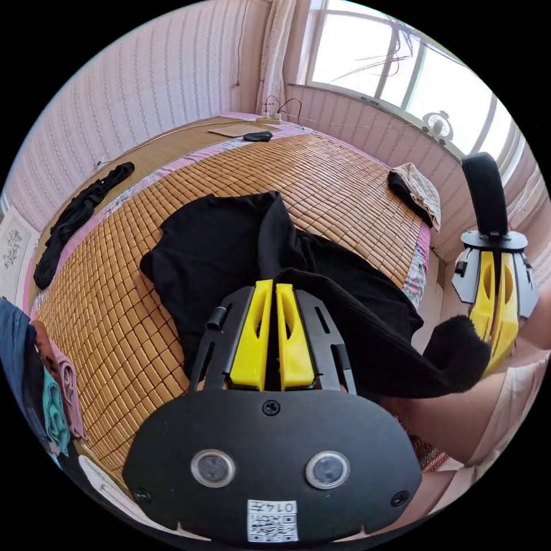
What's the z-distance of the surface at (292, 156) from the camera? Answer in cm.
52.5
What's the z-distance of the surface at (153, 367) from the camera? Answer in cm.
19.7
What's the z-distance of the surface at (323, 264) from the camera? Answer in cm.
30.7
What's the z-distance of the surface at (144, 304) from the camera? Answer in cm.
24.2
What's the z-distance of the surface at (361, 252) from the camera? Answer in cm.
33.9
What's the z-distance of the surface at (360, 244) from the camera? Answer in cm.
35.1
